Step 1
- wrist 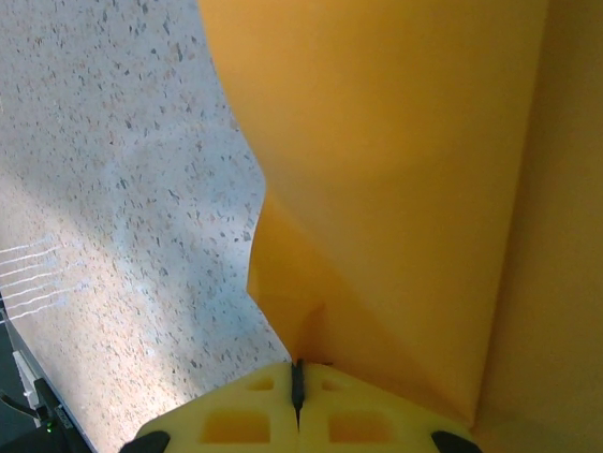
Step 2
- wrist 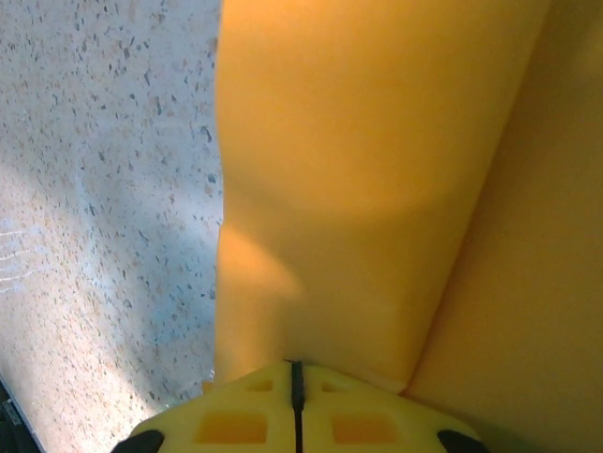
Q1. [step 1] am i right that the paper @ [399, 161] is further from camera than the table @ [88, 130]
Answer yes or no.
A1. No

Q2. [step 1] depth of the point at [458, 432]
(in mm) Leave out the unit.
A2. 63

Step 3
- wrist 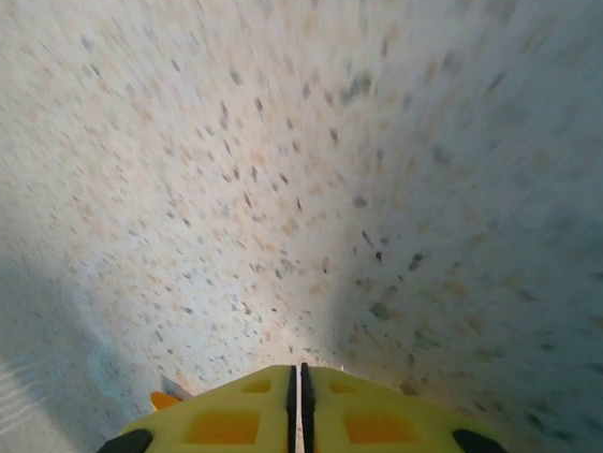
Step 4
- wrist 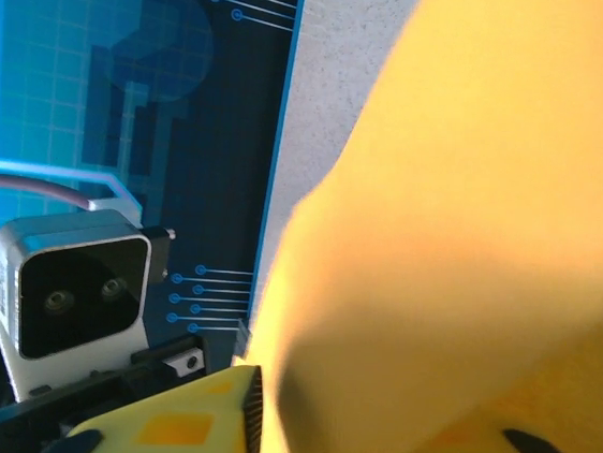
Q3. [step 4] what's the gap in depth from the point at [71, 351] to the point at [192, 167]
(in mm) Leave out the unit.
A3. 535

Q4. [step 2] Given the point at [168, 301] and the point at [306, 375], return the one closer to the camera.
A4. point at [306, 375]

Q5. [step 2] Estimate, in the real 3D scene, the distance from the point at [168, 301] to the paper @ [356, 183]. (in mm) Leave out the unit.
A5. 87

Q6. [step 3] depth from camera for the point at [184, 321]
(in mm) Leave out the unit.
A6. 141

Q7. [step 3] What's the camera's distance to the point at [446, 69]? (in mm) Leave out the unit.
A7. 66

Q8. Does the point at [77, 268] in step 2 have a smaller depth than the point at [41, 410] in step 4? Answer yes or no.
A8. No

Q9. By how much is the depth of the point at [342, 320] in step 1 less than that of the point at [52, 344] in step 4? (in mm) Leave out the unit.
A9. 54

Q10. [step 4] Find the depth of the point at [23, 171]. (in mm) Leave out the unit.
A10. 605

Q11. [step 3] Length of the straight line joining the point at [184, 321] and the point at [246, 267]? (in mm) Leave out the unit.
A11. 44

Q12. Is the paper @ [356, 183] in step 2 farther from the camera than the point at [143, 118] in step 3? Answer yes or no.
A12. No

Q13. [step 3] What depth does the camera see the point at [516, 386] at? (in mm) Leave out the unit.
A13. 71

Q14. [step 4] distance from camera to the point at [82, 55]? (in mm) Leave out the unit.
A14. 605

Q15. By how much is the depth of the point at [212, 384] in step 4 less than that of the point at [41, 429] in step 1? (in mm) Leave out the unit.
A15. 335

